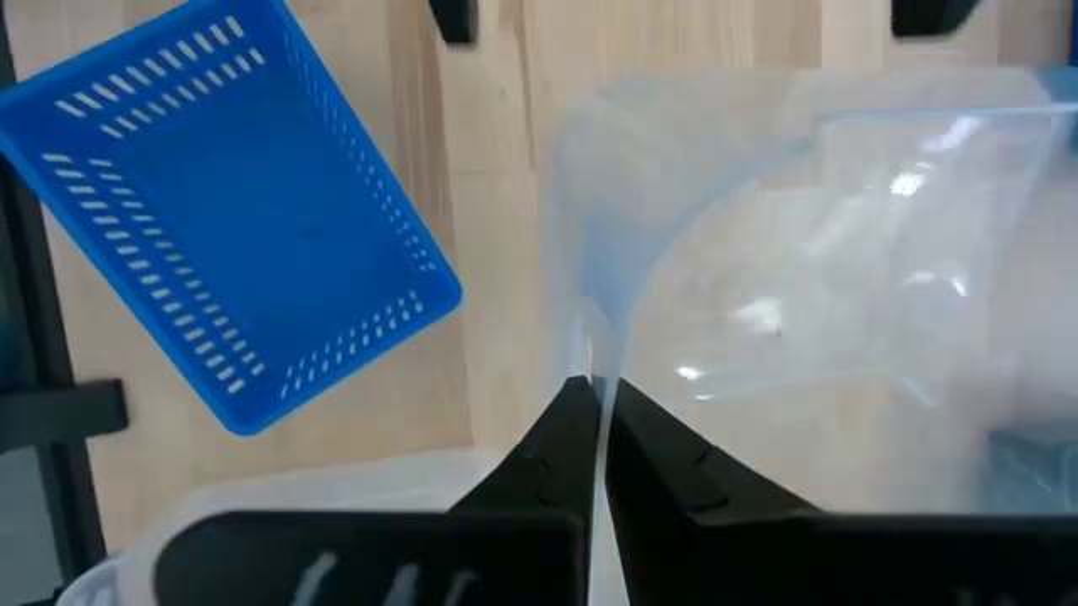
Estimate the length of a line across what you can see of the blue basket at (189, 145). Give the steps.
Real size ≈ 15.6 cm
Opposite edges: (117, 37), (337, 380)
Size in the image = √((337 - 117)² + (380 - 37)²) = 407 px
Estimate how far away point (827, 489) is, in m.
0.379
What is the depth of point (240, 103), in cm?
26.4
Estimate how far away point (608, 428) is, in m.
0.088
